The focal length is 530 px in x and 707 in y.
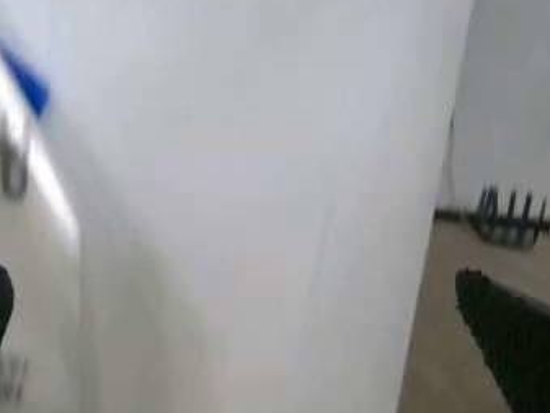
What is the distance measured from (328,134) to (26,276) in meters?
0.292

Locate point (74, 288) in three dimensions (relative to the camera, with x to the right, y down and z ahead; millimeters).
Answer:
(-149, 45, 376)

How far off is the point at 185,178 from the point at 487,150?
8.582 ft

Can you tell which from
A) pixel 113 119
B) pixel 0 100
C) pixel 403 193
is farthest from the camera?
pixel 403 193

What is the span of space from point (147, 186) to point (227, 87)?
98 millimetres

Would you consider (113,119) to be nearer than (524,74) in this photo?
Yes

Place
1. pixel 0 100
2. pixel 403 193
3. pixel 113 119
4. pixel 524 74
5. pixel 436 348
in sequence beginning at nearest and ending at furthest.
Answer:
pixel 0 100
pixel 113 119
pixel 403 193
pixel 436 348
pixel 524 74

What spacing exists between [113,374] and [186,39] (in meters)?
0.245

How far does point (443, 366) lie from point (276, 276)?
3.497 feet

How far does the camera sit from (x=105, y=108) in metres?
0.454

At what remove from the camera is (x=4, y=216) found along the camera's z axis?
376mm

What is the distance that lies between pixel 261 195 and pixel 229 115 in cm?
6.6

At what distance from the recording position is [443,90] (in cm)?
55.4

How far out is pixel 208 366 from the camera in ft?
1.722

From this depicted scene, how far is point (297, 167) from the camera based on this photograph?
52.1cm

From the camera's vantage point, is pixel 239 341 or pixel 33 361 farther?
pixel 239 341

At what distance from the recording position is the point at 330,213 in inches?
21.26

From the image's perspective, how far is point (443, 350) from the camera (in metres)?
1.560

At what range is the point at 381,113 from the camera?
1.768 feet

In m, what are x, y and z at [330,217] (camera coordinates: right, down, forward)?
(0.052, 0.009, 0.541)

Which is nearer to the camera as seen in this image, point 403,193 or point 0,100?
point 0,100

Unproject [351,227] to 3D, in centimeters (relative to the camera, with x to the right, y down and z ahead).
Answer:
(7.3, 1.7, 55.0)

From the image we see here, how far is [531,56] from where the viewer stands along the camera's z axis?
2.850 metres
